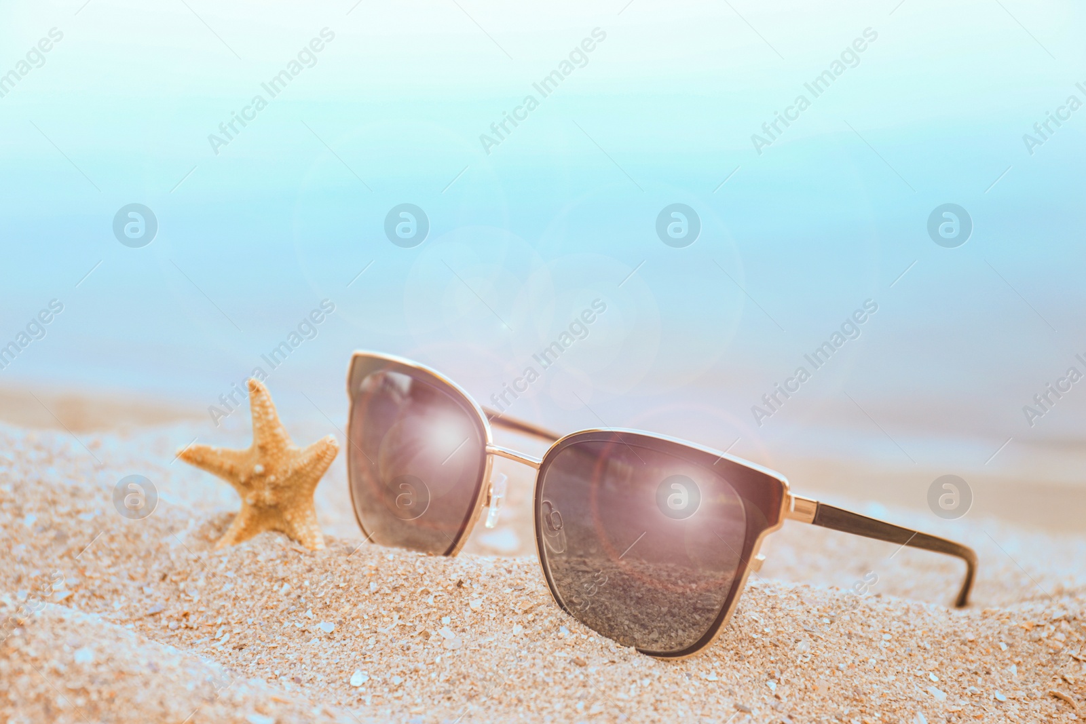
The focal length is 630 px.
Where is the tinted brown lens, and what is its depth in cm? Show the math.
Location: (639, 542)
Endpoints: (552, 457), (717, 618)
Span in pixels = √((717 - 552)² + (618 - 457)²) = 231 px
Physical span ≈ 5.6 cm
Distance = focal length · physical span / span in pixels = 630 · 5.6 / 231 = 15.3 cm
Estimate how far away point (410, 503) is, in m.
0.204
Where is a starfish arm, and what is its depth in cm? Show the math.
Location: (266, 420)
Endpoints: (252, 379), (275, 450)
Span in pixels = √((275 - 252)² + (450 - 379)²) = 75 px
Physical span ≈ 2.2 cm
Distance = focal length · physical span / span in pixels = 630 · 2.2 / 75 = 18.5 cm
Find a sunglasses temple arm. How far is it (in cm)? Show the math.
Location: (888, 535)
Endpoints: (794, 499), (975, 568)
Span in pixels = √((975 - 794)² + (568 - 499)²) = 194 px
Physical span ≈ 4.5 cm
Distance = focal length · physical span / span in pixels = 630 · 4.5 / 194 = 14.6 cm
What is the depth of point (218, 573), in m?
0.169
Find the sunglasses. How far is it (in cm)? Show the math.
Location: (591, 508)
Endpoints: (347, 439), (964, 604)
Span in pixels = √((964 - 347)² + (604 - 439)²) = 639 px
Physical span ≈ 16.1 cm
Distance = focal length · physical span / span in pixels = 630 · 16.1 / 639 = 15.9 cm
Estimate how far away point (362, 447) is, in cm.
21.6
